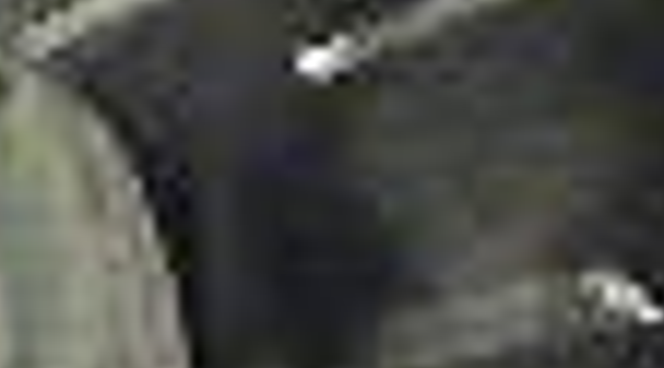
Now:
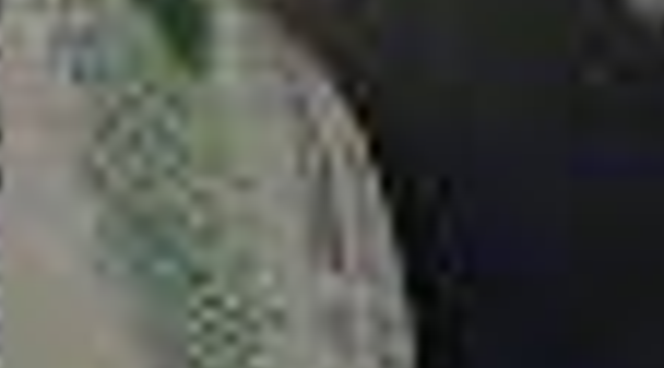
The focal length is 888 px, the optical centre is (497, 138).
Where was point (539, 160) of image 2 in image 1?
[275, 174]
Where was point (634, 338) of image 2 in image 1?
[333, 302]
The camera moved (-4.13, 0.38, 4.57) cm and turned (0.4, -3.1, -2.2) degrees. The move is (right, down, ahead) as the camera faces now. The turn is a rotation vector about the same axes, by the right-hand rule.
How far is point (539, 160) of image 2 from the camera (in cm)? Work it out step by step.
Same point in image 1: (275, 174)
Lens distortion: small
Corrected for the turn = (275, 174) rotated by (-0.4, 3.1, 2.2) degrees = (324, 172)
Parallax in x = 324 - 539 = -215 px
Pixels from centre = 324 - 497 = -173 px
Depth = (focal length × move right - pixels from centre × move ahead) / parallax = (888 × (-4.13) - (-173) × 4.57) / (-215) = (-3667.44 - (-790.61)) / (-215) = -2876.83 / (-215) = 13.4 cm
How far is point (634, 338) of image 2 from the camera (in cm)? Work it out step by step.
Same point in image 1: (333, 302)
Lens distortion: small
Corrected for the turn = (333, 302) rotated by (-0.4, 3.1, 2.2) degrees = (376, 302)
Parallax in x = 376 - 634 = -258 px
Pixels from centre = 376 - 497 = -121 px
Depth = (focal length × move right - pixels from centre × move ahead) / parallax = (888 × (-4.13) - (-121) × 4.57) / (-258) = (-3667.44 - (-552.97)) / (-258) = -3114.47 / (-258) = 12.1 cm
